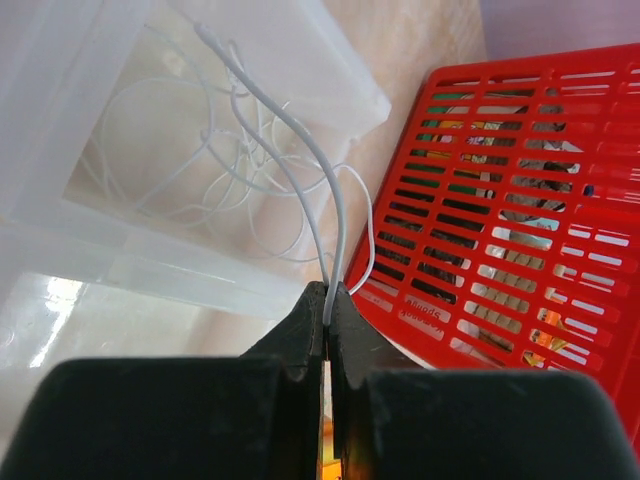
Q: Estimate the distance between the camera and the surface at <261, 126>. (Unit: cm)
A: roughly 23.9 centimeters
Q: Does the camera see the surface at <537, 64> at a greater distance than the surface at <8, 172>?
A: yes
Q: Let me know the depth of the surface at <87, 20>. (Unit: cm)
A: roughly 9.8 centimeters
